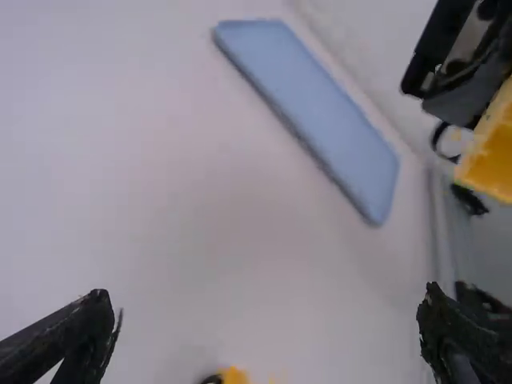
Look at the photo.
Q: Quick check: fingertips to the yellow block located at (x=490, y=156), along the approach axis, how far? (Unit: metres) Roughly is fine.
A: 0.05 m
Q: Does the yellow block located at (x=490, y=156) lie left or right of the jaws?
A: right
